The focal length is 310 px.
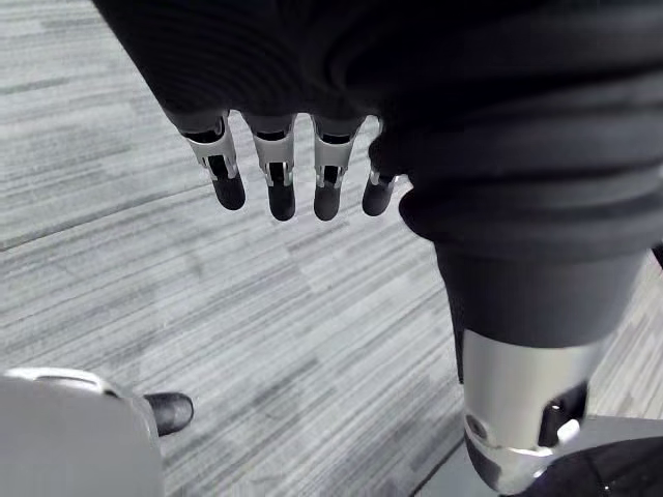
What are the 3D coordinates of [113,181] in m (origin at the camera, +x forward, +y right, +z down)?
(0.597, -0.431, -0.147)

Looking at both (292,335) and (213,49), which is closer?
(213,49)

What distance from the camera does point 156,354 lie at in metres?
0.542

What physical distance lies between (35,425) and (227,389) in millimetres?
444

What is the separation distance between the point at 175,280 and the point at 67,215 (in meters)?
0.207

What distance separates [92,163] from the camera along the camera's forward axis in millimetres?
591

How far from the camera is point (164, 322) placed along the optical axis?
0.561 metres

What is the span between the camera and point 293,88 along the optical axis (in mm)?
63

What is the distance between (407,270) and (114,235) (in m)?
0.653

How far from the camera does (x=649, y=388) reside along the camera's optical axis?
115.7 centimetres

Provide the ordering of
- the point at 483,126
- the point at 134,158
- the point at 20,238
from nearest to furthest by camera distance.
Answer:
1. the point at 483,126
2. the point at 20,238
3. the point at 134,158

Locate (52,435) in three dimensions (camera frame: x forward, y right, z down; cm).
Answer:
(16.2, -15.0, 9.3)

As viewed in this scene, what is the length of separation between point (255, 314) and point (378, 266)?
331 mm

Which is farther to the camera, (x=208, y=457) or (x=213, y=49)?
(x=208, y=457)

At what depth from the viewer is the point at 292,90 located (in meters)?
0.064

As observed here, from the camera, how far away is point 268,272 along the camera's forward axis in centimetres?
67.4

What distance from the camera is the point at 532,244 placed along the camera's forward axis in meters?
0.043

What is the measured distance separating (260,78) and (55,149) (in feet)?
2.407

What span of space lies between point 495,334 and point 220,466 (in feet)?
2.040

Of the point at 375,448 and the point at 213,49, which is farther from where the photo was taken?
the point at 375,448

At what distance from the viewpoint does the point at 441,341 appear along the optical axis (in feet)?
2.626

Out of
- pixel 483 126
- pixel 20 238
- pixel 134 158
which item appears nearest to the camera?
pixel 483 126

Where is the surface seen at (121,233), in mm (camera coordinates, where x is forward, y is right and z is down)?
(576, -401, -46)
